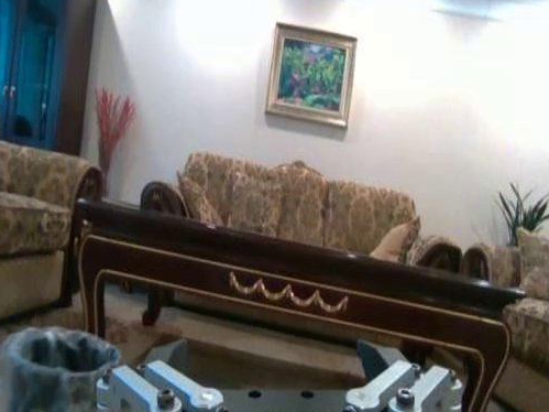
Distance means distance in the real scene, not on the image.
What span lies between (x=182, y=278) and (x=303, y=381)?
73.5 centimetres

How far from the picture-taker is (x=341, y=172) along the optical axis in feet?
11.079

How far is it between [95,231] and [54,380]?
2.523ft

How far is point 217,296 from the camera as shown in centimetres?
131.5

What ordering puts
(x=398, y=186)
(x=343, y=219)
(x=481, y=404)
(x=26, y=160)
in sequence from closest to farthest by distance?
1. (x=481, y=404)
2. (x=26, y=160)
3. (x=343, y=219)
4. (x=398, y=186)

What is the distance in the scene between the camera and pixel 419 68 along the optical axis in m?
3.395

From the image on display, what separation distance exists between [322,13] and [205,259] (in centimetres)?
266.6

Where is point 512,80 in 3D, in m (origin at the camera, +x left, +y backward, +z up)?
(-2.127, -3.362, 0.834)

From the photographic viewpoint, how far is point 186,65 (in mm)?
3428

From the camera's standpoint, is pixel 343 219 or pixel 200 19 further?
pixel 200 19

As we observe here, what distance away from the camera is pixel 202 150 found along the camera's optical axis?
3390 millimetres

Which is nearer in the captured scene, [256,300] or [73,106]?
[256,300]

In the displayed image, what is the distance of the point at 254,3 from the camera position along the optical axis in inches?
135.52

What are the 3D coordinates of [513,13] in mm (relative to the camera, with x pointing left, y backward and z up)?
(-2135, -3390, 1285)

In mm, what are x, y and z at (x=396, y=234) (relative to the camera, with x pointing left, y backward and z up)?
(-913, -2724, -161)

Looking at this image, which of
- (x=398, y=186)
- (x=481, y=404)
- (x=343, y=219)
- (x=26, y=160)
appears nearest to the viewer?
(x=481, y=404)

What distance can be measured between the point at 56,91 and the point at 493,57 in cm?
389.5

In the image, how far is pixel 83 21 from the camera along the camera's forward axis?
10.712ft

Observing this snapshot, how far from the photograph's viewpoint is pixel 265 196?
2.942 m

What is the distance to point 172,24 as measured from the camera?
3.446 m

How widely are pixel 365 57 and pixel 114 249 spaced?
2.779 metres

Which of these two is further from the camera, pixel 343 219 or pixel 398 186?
pixel 398 186

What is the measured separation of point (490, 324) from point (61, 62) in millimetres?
3402
